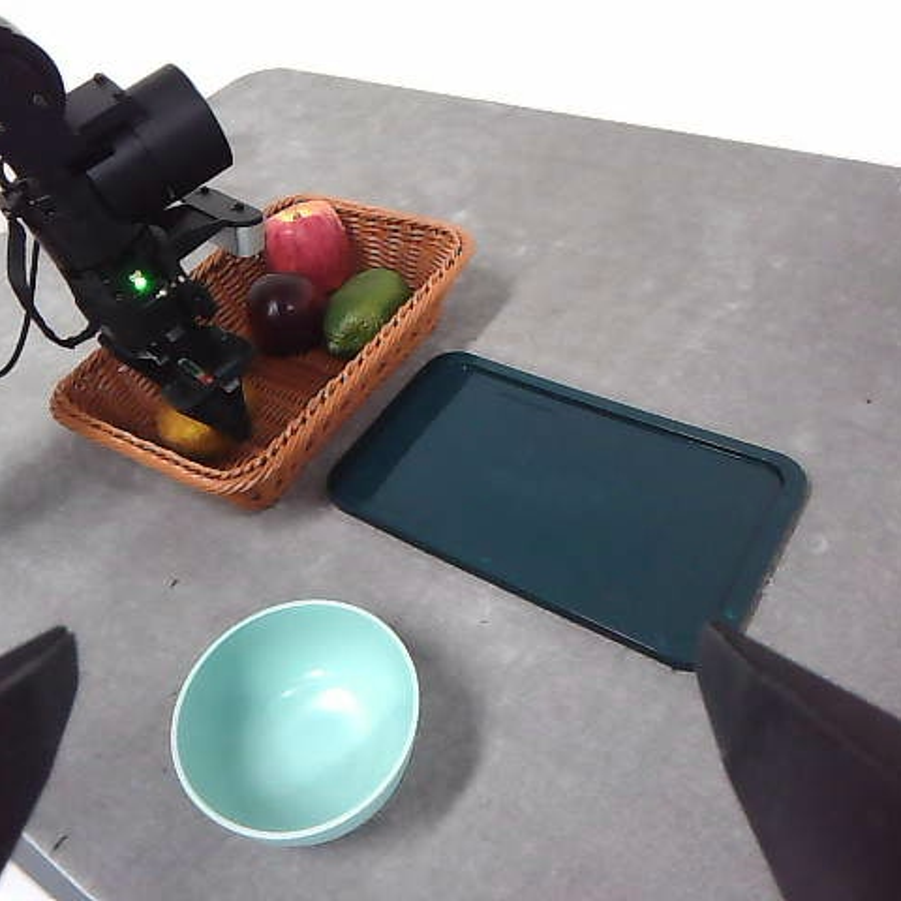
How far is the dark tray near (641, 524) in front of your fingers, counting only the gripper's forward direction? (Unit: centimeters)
approx. 35.1 centimeters
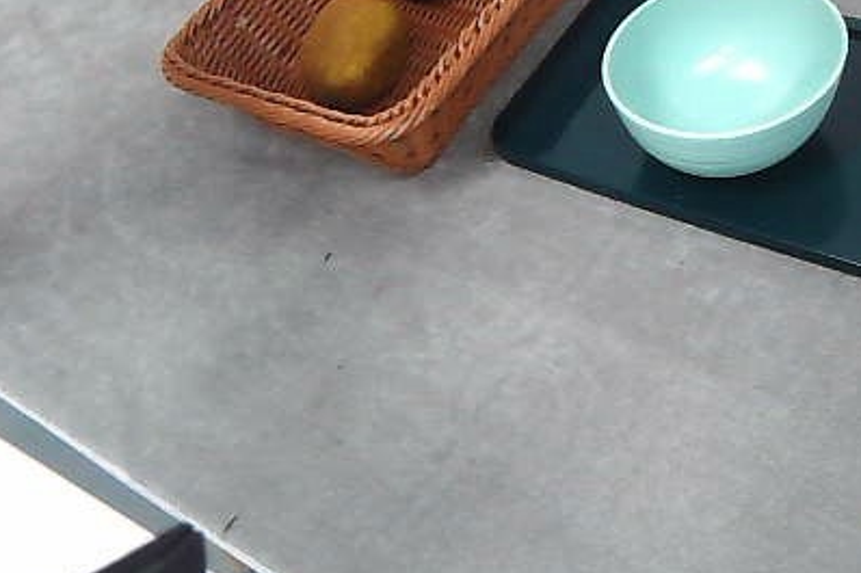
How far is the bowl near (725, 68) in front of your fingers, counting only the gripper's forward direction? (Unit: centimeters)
approx. 43.8 centimeters
